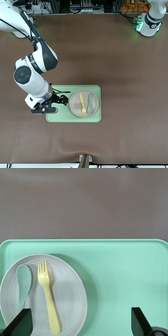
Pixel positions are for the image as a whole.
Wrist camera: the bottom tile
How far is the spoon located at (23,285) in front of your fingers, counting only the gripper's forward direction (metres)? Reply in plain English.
0.211m more.
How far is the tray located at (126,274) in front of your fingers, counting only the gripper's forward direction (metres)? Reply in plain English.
0.169m more.
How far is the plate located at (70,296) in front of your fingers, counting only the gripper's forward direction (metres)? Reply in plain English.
0.186m more.
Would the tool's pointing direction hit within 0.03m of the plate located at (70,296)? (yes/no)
no
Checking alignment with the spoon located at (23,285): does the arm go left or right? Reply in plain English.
Confirmed: left.
